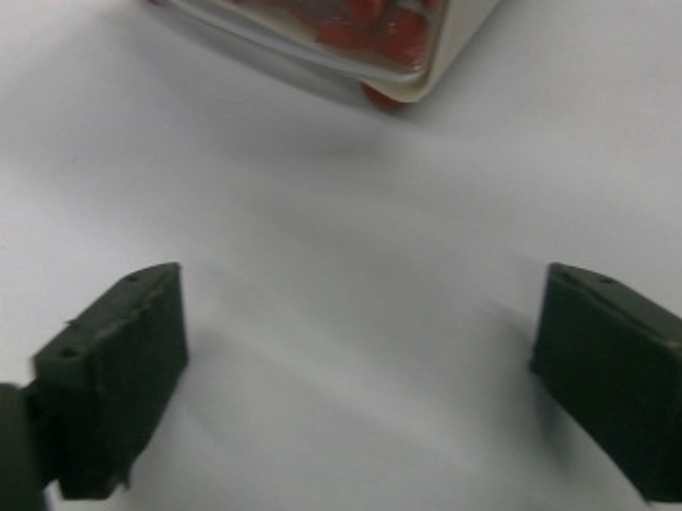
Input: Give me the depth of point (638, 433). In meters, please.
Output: 0.067 metres.
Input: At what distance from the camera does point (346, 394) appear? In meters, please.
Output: 0.101 metres.
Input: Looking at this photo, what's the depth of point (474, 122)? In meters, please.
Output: 0.139 metres.
